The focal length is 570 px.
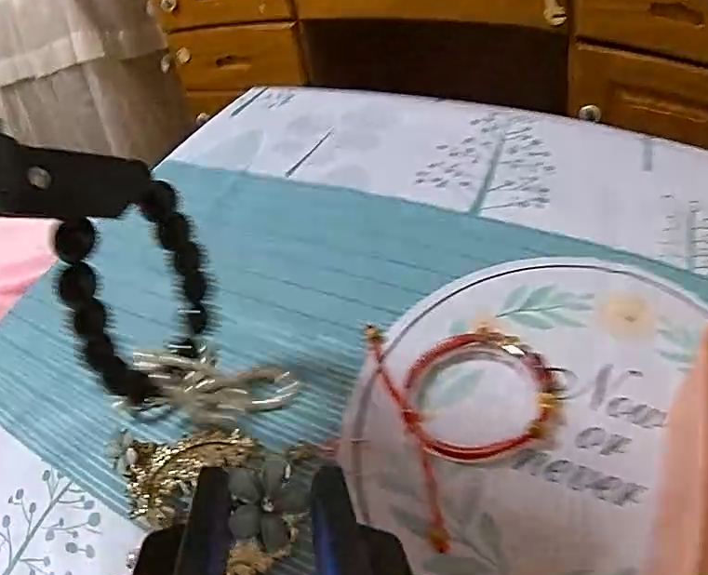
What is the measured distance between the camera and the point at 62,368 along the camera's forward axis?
27.2cm

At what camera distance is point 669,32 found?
71.5 centimetres

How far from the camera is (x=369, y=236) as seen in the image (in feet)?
1.03

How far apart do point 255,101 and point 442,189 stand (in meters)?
0.21

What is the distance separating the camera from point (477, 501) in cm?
19.7

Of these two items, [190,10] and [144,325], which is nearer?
[144,325]

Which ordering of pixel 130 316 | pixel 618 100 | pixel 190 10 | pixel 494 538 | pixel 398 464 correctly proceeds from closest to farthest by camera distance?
pixel 494 538 < pixel 398 464 < pixel 130 316 < pixel 618 100 < pixel 190 10

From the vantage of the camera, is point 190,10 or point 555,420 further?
point 190,10

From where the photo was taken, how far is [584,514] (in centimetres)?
18.6

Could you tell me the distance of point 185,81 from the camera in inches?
46.43

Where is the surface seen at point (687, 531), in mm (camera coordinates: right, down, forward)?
(102, 68, 136)

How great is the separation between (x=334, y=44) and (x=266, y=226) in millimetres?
781

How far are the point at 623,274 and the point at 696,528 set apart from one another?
0.16 meters

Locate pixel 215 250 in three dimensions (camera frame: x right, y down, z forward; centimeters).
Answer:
(-8.0, -2.2, 32.5)

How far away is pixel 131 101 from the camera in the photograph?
3.932 ft

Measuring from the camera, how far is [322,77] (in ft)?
3.49

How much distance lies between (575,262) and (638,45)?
0.69m
